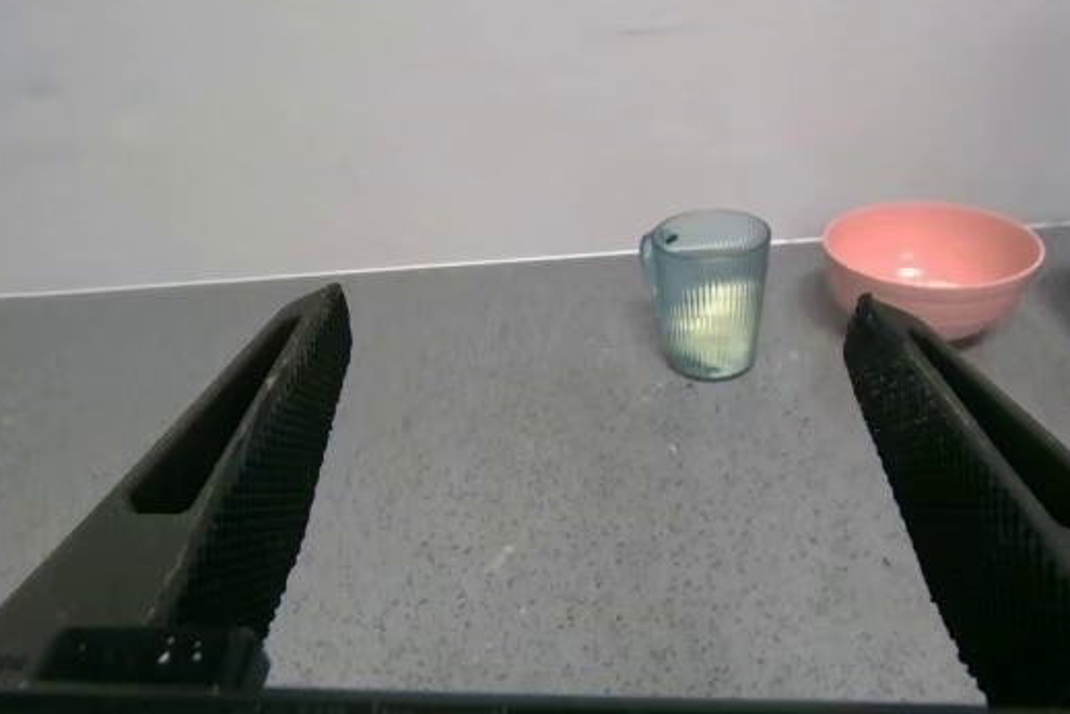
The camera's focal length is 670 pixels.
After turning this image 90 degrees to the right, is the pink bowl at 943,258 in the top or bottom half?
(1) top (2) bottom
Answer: (2)
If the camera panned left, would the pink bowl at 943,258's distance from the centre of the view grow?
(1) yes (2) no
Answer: (1)
